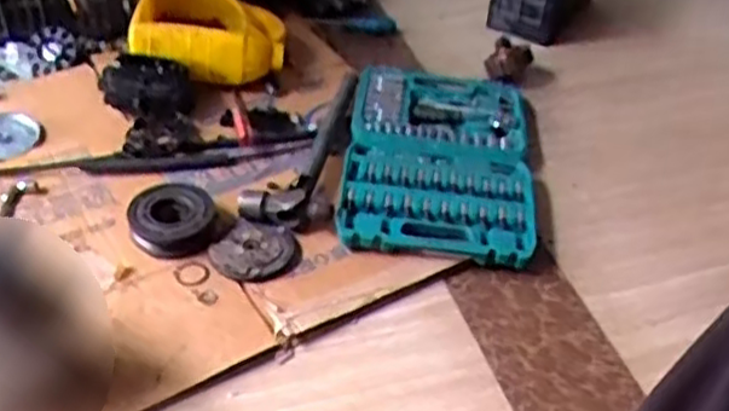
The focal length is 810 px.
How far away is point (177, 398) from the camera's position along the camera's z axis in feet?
2.742

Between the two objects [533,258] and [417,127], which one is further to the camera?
[417,127]

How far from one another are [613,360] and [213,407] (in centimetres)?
44.9

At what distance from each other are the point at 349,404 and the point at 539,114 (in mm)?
615

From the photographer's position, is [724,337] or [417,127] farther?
[417,127]

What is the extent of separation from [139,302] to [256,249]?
0.484 ft

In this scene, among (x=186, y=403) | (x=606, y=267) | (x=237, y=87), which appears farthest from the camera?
(x=237, y=87)

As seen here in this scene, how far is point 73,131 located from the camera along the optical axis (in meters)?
1.099

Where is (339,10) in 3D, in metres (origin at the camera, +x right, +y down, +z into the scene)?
(-0.041, -0.319, 1.321)

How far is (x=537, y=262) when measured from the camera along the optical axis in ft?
3.296

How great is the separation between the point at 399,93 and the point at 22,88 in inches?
21.18

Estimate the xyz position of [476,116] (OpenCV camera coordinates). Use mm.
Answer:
(161, -127, 1153)

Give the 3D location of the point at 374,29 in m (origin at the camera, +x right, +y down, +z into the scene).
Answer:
(0.016, -0.285, 1.306)

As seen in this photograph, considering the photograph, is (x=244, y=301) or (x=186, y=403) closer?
(x=186, y=403)

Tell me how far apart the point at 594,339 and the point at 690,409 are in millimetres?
518

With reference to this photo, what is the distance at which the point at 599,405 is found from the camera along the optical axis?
87.9cm

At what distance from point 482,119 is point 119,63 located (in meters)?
0.518

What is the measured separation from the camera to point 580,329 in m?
0.947

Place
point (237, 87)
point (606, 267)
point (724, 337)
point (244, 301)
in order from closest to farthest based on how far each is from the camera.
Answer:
point (724, 337)
point (244, 301)
point (606, 267)
point (237, 87)

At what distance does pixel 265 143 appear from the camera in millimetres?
1119

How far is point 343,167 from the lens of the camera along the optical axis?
1047 millimetres

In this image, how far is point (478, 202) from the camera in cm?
102.2

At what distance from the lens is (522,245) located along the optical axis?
996mm
